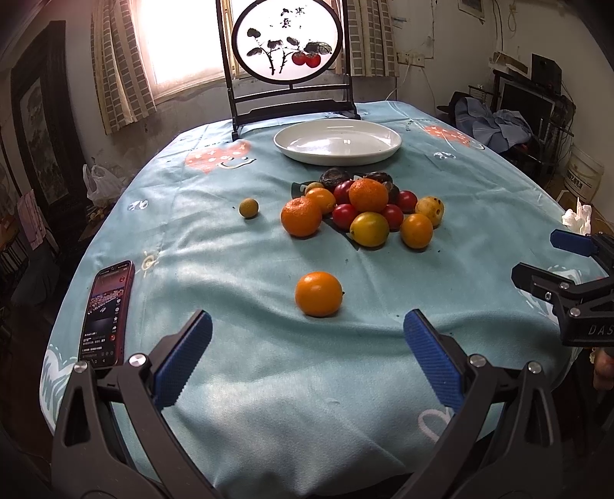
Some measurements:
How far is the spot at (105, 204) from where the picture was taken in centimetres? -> 87
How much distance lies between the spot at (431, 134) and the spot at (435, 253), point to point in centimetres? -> 43
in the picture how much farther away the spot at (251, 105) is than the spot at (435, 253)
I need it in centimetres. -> 86
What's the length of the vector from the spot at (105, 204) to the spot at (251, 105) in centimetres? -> 94
